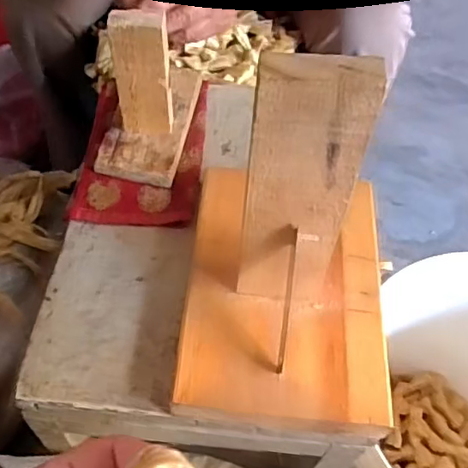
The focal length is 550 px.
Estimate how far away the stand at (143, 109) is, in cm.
48.5
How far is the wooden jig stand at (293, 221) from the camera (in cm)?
32.3
